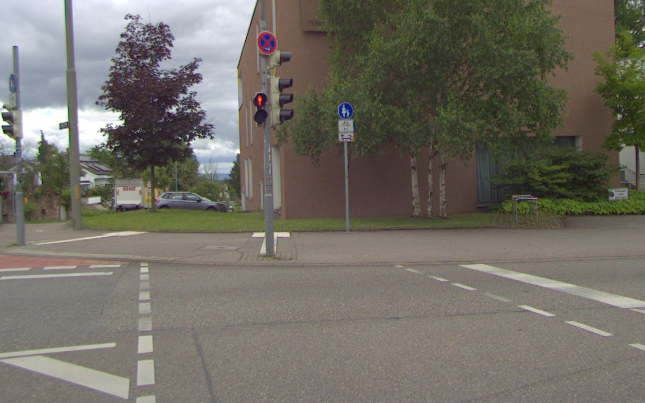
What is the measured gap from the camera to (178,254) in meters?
9.43

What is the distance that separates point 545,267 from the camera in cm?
841

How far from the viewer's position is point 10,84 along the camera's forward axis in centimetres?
1096

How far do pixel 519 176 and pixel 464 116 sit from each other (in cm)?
714

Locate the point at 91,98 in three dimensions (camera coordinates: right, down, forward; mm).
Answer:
(-9376, -3980, 20504)

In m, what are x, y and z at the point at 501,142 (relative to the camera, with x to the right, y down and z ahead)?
(4.80, -1.53, 14.21)

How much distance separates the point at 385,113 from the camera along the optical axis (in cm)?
1441

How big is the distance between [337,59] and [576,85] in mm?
11341

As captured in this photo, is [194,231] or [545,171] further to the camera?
[545,171]

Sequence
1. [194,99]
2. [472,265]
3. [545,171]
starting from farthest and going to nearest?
[194,99]
[545,171]
[472,265]

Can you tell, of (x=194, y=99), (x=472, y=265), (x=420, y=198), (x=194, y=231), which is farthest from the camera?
(x=194, y=99)

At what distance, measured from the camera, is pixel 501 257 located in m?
9.49

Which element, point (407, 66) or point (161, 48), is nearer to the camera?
point (407, 66)

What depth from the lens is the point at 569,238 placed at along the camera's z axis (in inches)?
467

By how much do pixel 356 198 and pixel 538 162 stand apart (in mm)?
6566

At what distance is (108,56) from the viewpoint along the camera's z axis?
21.6 m

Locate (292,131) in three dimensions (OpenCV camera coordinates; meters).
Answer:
(-0.95, -2.09, 16.06)

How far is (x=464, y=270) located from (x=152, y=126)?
700 inches

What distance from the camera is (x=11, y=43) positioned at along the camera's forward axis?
433 inches

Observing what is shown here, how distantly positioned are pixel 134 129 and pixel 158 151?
1.22 metres

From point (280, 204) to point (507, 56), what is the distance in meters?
9.23

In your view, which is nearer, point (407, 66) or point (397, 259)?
point (397, 259)

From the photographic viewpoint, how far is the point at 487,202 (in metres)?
19.6
